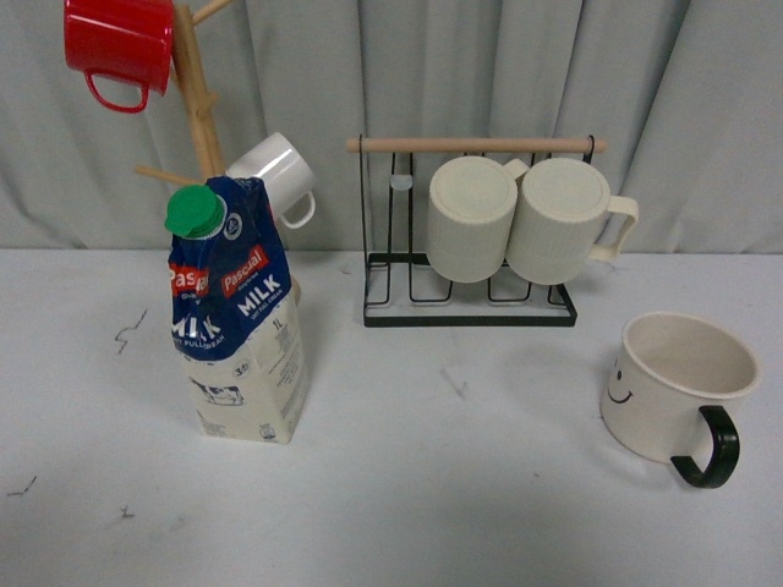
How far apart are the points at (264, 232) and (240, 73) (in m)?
0.228
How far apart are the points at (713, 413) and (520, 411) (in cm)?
14.8
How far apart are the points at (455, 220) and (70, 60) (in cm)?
31.4
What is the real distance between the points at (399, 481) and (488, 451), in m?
0.077
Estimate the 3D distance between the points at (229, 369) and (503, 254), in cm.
28.1
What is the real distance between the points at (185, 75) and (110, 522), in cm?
34.9
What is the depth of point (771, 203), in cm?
57.6
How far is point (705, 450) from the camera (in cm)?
32.1
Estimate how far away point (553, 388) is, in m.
0.457
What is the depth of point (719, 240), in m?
0.603
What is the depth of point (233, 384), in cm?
32.7
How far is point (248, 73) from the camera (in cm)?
47.7
